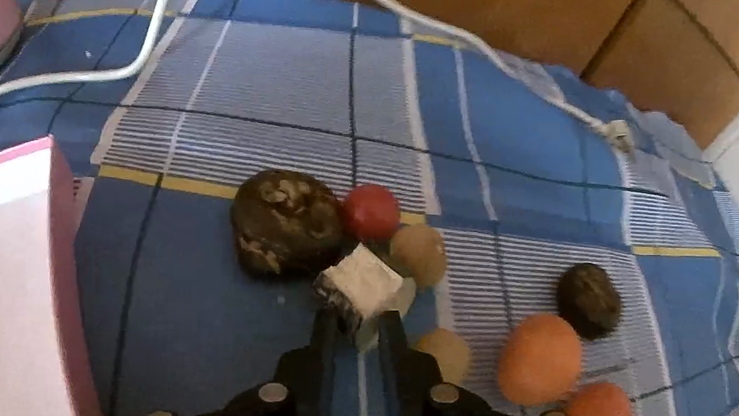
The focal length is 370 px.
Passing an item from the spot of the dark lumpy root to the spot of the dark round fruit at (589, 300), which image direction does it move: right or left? right
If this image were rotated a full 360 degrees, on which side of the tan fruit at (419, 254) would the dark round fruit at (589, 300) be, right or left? right
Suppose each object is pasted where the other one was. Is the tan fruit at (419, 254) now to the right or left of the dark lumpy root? left
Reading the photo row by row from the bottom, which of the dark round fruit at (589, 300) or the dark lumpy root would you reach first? the dark round fruit
